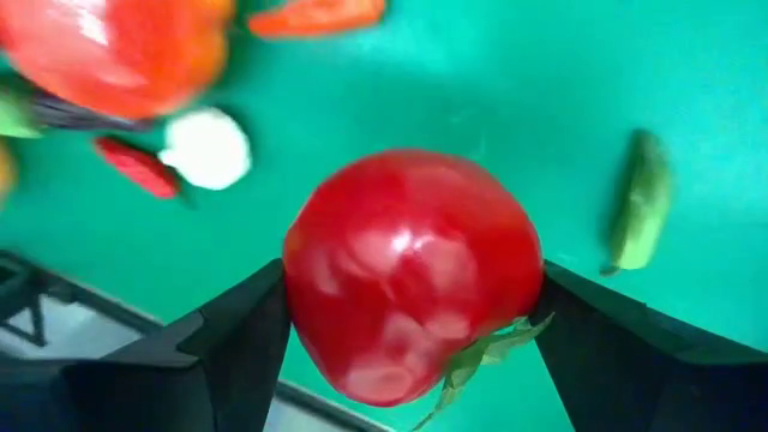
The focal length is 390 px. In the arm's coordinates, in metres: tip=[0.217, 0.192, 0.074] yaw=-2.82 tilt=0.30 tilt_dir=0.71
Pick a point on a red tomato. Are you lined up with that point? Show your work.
Red tomato: pixel (414, 276)
Spot straight below the gripper: (421, 282)
Error right in the picture ≈ 0.002 m
Error up in the picture ≈ 0.019 m
Picture right, in the arm's axes = (cos(yaw), sin(yaw)) = (cos(-2.82), sin(-2.82)) = (-0.949, -0.316)
Picture up, in the arm's axes = (-sin(yaw), cos(yaw)) = (0.316, -0.949)
Move = error right * picture right + error up * picture up = 0.002 * (-0.949, -0.316) + 0.019 * (0.316, -0.949) = (0.004, -0.019) m
Target = tip + move = (0.217, 0.192) + (0.004, -0.019) = (0.221, 0.173) m
Distance to move = sqrt(0.004^2 + (-0.019)^2) = 0.019 m
Lined up (within 0.02 m)? 0.019 < 0.02, so yes
